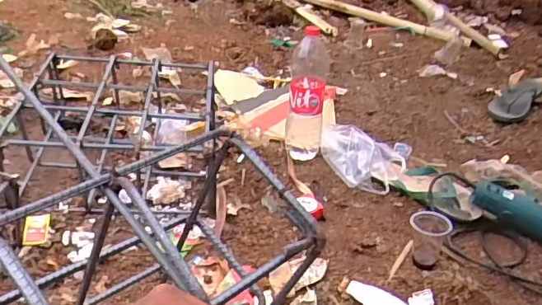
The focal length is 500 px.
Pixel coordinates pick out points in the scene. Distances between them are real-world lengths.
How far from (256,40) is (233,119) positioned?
61.5cm

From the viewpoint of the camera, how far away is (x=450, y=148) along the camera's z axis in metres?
1.34

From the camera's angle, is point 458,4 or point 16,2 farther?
point 458,4

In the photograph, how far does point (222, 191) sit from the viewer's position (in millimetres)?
1078

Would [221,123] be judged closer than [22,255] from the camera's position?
No

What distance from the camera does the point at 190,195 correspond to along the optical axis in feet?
3.47

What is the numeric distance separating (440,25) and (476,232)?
129.2cm

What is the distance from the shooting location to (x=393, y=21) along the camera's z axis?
2.11 metres

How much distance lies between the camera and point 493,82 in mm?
1724

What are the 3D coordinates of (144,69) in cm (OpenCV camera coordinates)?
(-36.6, -24.0, 145.6)

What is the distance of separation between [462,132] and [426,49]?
65.0cm

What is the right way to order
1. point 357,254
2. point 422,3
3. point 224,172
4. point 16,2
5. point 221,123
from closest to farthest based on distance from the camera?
point 357,254 → point 224,172 → point 221,123 → point 16,2 → point 422,3

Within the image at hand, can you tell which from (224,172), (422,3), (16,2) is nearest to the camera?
(224,172)

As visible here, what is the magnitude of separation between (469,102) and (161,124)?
959 mm

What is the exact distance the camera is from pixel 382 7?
232.9 cm

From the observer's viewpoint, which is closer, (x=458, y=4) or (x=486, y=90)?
(x=486, y=90)

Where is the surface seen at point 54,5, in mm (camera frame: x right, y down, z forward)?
(-789, -537, 1836)

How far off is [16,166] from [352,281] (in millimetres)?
768

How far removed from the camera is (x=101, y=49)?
1572 millimetres

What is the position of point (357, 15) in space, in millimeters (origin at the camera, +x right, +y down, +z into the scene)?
(375, -591, 2168)

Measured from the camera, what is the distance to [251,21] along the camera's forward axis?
1.97 meters

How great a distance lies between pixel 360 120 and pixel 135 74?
0.66 meters

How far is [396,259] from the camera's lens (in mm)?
949
